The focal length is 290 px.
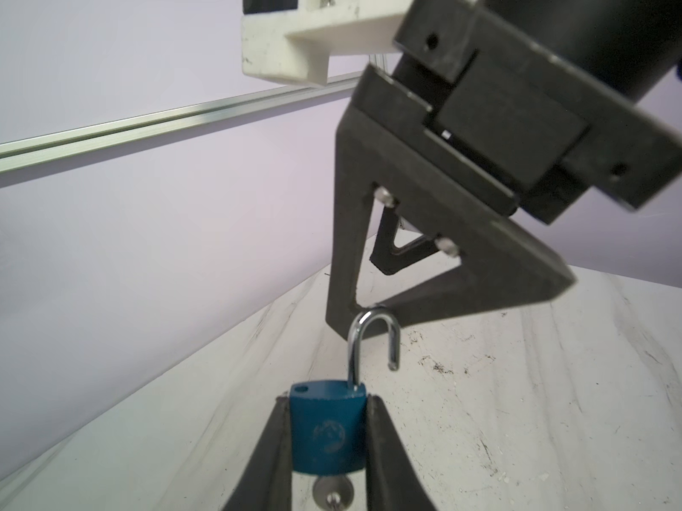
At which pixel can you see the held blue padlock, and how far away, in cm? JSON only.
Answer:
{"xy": [325, 435], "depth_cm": 8.6}

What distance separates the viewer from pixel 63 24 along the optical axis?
1.179 feet

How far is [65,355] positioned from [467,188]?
63.3 cm

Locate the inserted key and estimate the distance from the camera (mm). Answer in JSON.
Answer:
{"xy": [333, 493], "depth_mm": 86}

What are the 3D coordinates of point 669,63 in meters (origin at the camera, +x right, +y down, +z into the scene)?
(0.079, -0.044, 0.072)

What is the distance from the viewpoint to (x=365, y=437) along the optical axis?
0.295 feet

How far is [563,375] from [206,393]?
20.57 inches

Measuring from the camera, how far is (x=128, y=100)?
419mm

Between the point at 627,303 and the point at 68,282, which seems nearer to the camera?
the point at 68,282

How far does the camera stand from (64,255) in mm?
423

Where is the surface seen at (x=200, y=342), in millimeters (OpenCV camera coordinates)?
(-294, 169, 593)

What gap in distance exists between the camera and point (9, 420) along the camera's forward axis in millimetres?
423

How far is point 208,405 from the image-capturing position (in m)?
0.449

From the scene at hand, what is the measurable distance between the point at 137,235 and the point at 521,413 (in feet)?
2.010

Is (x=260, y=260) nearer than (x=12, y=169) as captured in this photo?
No

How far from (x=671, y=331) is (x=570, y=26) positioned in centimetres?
54.2

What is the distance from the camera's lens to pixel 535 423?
0.343 m

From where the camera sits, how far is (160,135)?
1.531 feet

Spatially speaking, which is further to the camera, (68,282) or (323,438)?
(68,282)
